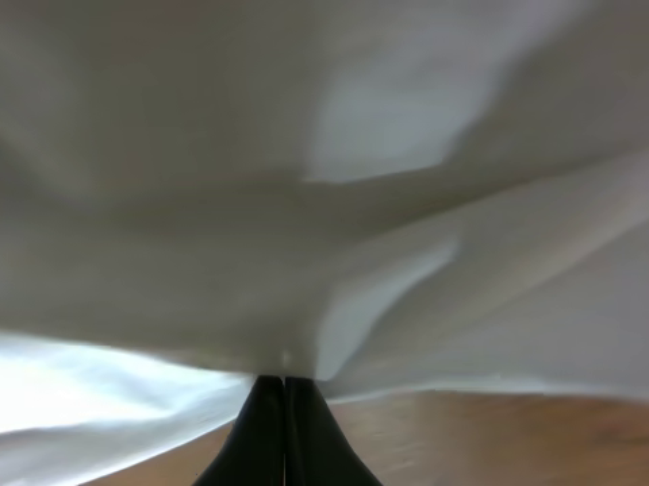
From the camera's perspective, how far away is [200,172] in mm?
69

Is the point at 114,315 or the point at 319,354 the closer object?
the point at 114,315

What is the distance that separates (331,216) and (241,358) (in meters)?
0.041

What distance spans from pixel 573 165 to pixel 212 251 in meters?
0.069

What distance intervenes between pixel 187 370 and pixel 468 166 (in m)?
0.073

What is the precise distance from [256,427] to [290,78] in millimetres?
53

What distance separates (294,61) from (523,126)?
4.1cm

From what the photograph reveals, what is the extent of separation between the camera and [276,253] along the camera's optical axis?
8.4cm

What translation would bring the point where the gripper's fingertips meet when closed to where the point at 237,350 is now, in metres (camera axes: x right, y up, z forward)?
(-0.010, 0.010, 0.003)

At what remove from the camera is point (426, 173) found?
0.080 meters

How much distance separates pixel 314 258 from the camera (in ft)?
0.282

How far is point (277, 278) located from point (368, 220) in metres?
0.021

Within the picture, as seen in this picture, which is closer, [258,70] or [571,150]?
[258,70]

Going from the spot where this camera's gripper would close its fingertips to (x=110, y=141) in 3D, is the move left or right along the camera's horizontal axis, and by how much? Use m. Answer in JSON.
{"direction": "left", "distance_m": 0.022}

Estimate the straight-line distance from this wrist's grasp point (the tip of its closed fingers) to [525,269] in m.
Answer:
0.060

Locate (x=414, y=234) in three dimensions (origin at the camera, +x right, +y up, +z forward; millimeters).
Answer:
(17, 2, 87)

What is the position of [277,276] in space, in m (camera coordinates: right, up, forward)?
(-0.010, -0.007, 0.087)

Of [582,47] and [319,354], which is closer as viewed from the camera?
[582,47]

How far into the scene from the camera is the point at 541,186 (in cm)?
8.7

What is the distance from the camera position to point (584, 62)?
0.070 metres

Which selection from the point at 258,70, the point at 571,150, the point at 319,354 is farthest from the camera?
the point at 319,354

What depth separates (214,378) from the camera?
0.101 meters

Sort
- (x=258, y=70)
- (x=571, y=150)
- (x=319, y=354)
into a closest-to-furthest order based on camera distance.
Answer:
(x=258, y=70)
(x=571, y=150)
(x=319, y=354)

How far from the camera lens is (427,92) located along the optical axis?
7.0cm

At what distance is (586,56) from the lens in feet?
0.227

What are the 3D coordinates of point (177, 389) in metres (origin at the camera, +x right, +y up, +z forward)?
(-0.035, -0.035, 0.100)
